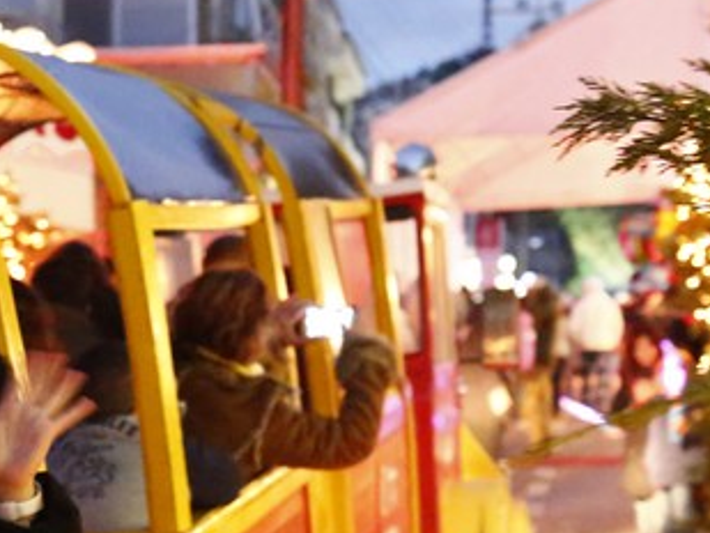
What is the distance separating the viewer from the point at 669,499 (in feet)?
47.1

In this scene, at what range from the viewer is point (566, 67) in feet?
54.3

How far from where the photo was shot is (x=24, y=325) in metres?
5.62

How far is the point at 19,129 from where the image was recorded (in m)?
6.85

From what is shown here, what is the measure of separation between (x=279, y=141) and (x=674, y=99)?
178 inches

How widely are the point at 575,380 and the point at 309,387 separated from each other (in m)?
21.3

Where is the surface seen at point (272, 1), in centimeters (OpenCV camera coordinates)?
(-176, -559, 4766)

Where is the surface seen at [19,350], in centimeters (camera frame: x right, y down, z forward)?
(-59, 15, 393)

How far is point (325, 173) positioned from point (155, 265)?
10.6 ft

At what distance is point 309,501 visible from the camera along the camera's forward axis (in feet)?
20.3

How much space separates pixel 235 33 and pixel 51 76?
112 ft

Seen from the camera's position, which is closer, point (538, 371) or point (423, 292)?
point (423, 292)

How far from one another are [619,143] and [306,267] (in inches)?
151

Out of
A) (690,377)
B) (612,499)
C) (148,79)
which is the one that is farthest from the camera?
(612,499)

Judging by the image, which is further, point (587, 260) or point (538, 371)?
point (587, 260)

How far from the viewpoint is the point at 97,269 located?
6837 millimetres

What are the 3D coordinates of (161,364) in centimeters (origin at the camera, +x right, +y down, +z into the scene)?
(-40, 20, 465)

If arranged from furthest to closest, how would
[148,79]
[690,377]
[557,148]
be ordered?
[148,79] > [557,148] > [690,377]

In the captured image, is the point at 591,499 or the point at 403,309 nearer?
the point at 403,309

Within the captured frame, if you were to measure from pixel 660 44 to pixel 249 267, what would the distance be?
9.82 metres

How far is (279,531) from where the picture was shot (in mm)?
5715

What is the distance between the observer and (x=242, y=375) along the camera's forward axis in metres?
5.85

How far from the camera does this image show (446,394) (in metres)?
10.2
